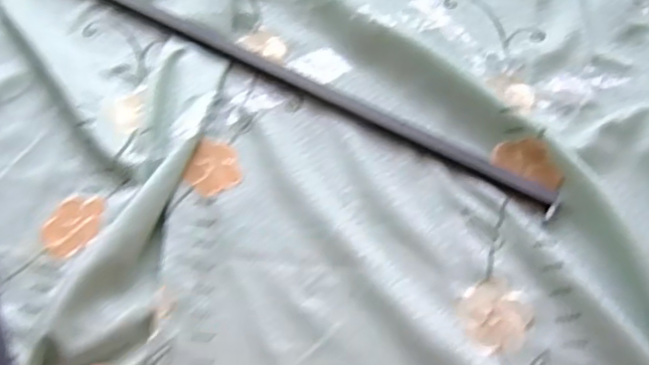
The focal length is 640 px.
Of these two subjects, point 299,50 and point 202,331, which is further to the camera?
point 299,50

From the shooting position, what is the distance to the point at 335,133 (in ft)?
1.987

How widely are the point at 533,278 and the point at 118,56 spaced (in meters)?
0.451

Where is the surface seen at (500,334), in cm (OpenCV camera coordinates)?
(13.4, 11.7, 52.2)

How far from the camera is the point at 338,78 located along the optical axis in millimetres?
648

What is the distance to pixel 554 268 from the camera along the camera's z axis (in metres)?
0.537

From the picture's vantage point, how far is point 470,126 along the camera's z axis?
0.610 meters

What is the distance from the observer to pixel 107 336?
489 millimetres

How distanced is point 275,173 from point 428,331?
190 mm

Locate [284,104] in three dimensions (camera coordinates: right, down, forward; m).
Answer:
(-0.041, -0.077, 0.623)

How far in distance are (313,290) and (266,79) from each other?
22.8 centimetres

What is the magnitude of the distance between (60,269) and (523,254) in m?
0.385

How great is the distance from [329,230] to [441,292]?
10.3 centimetres

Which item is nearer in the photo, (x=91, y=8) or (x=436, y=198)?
(x=436, y=198)

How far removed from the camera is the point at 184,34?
0.658 meters

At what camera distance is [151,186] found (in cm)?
53.3

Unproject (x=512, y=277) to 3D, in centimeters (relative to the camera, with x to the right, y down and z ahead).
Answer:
(15.0, 7.6, 54.5)

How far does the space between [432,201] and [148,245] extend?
24.7cm

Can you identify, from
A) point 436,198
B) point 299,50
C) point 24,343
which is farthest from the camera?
point 299,50

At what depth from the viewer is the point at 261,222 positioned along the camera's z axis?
0.559 m

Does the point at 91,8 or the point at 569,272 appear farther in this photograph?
the point at 91,8

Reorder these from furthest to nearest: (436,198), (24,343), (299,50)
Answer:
1. (299,50)
2. (436,198)
3. (24,343)

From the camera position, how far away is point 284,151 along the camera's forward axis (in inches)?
23.45
